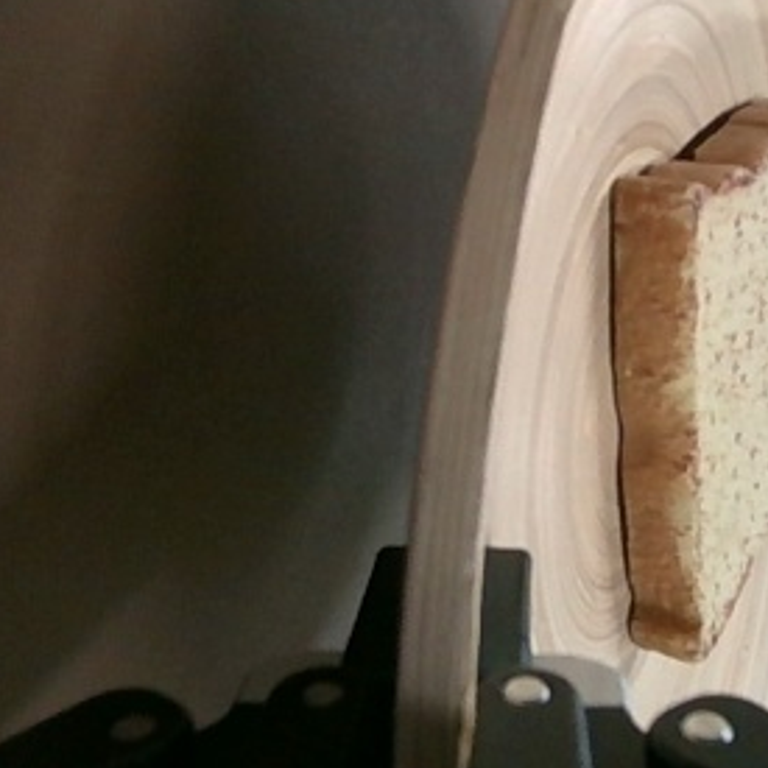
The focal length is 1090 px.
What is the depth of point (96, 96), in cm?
15.9
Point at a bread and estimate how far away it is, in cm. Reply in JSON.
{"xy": [747, 233], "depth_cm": 23.7}
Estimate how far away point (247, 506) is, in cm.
20.3
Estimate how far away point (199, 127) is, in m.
0.181
